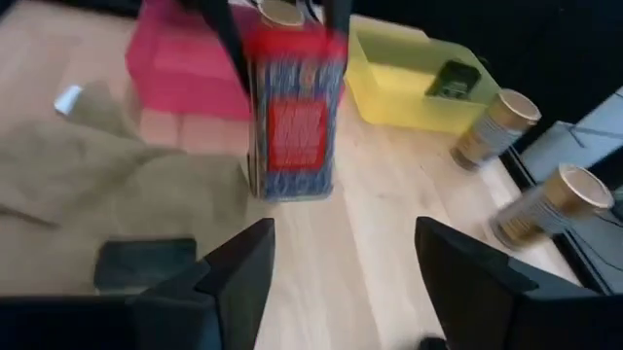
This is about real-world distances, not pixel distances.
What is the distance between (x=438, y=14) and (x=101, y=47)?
3.816 feet

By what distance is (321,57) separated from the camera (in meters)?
0.137

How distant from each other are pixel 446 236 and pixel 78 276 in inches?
10.60

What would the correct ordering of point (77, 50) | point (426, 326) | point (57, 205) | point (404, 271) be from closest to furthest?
point (57, 205) → point (426, 326) → point (404, 271) → point (77, 50)

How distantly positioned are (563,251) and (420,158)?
0.225 meters

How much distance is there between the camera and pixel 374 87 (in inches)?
17.38

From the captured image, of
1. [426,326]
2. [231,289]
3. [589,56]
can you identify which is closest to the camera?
[231,289]

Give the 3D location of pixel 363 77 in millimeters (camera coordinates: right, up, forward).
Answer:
(75, 152, 478)

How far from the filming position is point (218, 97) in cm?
37.1

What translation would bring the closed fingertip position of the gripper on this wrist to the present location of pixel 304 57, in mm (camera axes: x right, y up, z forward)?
(-15, 70, 27)

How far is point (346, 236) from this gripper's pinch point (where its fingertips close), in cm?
24.3

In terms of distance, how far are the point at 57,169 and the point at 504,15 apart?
145.6 centimetres

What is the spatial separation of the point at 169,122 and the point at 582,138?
3.324 metres

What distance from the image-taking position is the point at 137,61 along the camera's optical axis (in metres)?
0.333

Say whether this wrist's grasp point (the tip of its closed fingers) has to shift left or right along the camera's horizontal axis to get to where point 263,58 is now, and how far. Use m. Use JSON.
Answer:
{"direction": "left", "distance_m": 0.032}

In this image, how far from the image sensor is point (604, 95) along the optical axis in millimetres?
2331

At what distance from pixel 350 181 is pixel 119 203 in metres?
0.251

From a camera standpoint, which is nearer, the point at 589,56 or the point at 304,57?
the point at 304,57

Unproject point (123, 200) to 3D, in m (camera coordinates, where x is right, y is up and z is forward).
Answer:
(-0.160, -0.020, 0.262)

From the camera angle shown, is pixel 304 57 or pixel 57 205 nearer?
pixel 304 57

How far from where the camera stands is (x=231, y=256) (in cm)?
7.5

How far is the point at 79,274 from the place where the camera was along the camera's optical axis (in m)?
0.237

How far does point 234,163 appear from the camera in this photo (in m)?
0.306

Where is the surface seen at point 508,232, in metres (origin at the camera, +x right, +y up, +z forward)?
(0.245, -0.070, 0.395)

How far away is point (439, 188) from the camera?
0.439 metres

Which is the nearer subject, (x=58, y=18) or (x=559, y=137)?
(x=58, y=18)

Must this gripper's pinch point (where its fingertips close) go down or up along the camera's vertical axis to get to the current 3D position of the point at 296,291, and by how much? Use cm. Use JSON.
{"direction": "down", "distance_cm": 8.8}
